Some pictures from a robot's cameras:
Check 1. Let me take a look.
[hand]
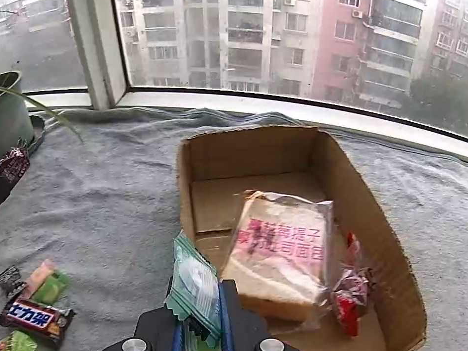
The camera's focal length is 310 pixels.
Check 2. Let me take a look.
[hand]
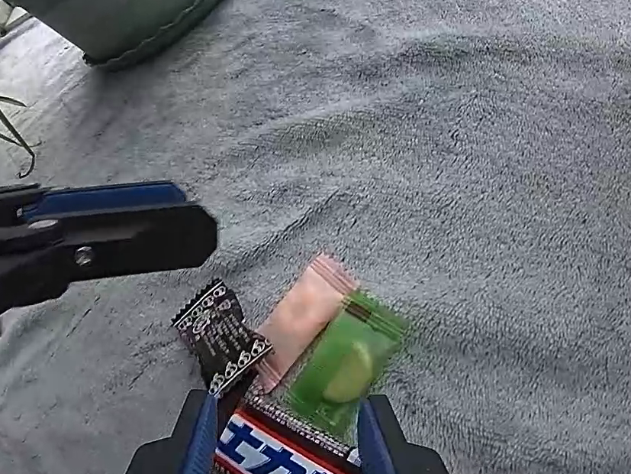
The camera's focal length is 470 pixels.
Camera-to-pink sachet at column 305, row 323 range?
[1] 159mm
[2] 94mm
[1]
